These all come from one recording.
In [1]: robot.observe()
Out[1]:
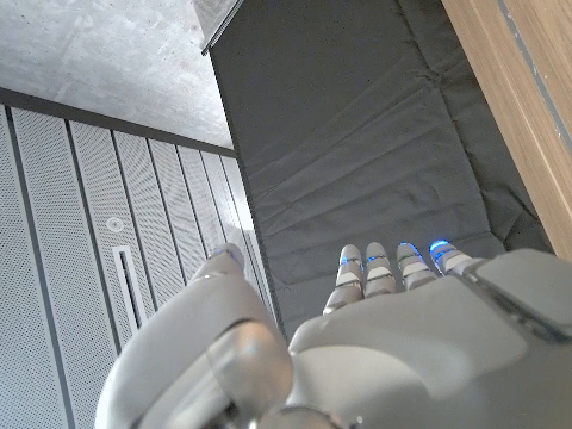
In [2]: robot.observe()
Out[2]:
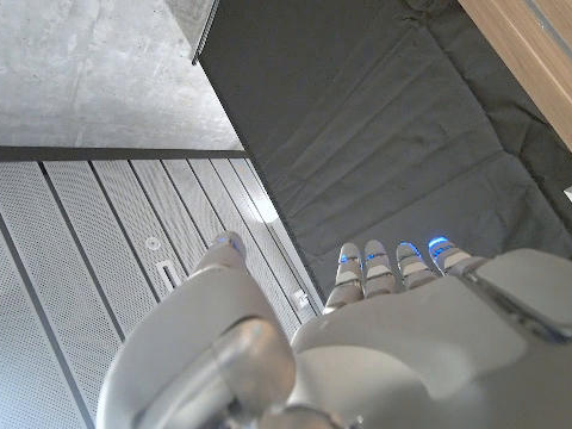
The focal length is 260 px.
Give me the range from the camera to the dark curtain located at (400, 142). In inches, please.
32.0
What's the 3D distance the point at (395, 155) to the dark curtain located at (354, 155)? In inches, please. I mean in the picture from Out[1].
5.2
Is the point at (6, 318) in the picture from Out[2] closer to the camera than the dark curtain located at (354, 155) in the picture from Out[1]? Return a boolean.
False
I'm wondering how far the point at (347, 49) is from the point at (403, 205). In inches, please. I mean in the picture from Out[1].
19.5
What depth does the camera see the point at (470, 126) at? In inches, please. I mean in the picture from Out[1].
25.4
